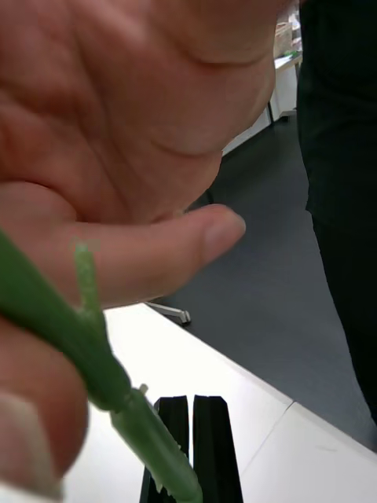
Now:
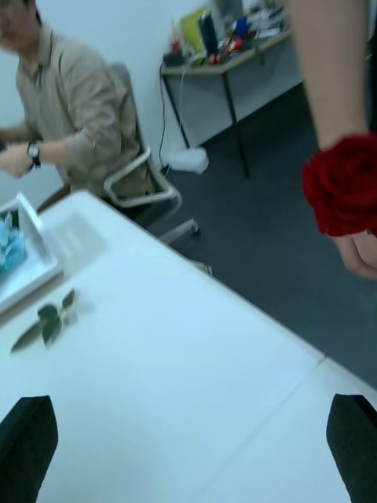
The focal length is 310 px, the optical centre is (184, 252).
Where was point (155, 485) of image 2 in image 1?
out of view
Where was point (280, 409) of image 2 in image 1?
[254, 459]
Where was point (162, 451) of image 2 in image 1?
out of view
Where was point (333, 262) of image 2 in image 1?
[305, 298]
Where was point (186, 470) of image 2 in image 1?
out of view
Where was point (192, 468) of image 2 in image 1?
out of view
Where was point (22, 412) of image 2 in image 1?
on the gripper
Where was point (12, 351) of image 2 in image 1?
out of view
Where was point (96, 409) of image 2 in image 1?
[71, 480]
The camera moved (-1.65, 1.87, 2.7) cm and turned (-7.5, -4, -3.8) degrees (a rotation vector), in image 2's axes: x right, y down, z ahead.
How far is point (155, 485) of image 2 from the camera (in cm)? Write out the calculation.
Same point in image 1: out of view, so can't triangulate
Estimated depth ≈ 32.8 cm
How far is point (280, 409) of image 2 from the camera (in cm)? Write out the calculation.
Same point in image 1: (254, 459)
Lens distortion: small
Without the rotation = (254, 459) rotated by (7.5, 4, 3.8) degrees = (259, 412)
Shift in x = 259 − 280 = -21 px
Pixels from centre = 259 − 184 = 75 px
Depth = (focal length × move right − pixels from centre × move ahead) ÷ shift = (310 × (-1.65) − 75 × 2.7) ÷ (-21) = (-511.5 − 202.5) ÷ (-21) = -714 ÷ (-21) = 34.0 cm
